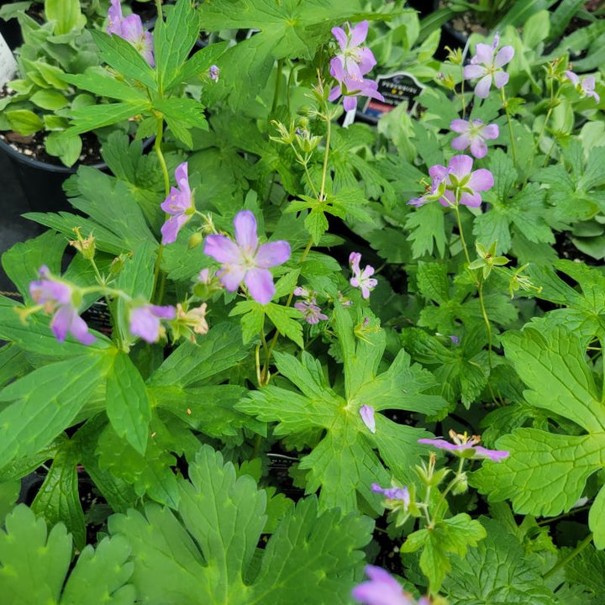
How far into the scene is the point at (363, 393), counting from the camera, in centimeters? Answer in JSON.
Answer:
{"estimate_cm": 43.8}
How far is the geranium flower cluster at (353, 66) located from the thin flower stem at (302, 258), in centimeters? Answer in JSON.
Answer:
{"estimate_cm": 9.1}
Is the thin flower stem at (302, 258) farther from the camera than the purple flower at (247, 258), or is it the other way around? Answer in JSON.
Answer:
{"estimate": "thin flower stem"}
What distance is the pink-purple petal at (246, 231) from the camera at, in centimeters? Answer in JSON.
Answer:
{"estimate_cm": 35.1}
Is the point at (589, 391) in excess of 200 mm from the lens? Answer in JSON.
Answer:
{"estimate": true}
